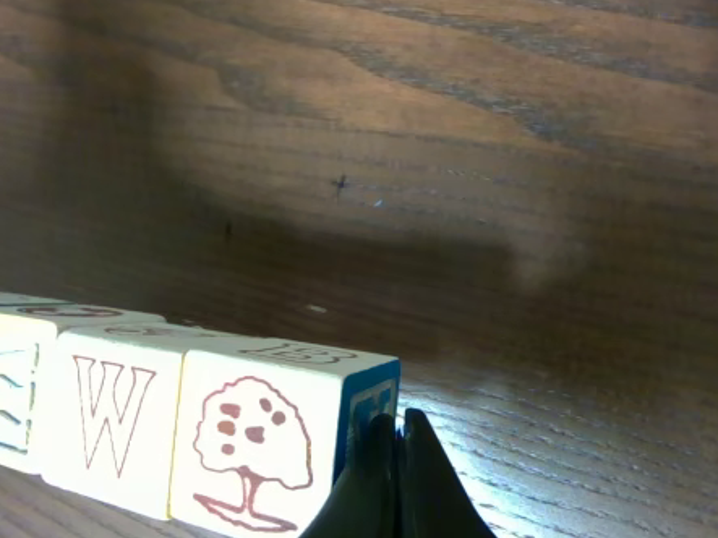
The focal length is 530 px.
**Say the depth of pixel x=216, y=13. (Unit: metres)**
approx. 0.164 metres

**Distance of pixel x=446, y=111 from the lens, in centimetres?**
approx. 13.6 centimetres

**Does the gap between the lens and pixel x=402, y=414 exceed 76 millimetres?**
yep

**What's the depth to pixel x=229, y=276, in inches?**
approx. 6.2 inches

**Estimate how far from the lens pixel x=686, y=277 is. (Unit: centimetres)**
approx. 11.4 centimetres

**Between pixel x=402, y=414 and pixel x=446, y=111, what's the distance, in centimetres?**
approx. 8.0 centimetres

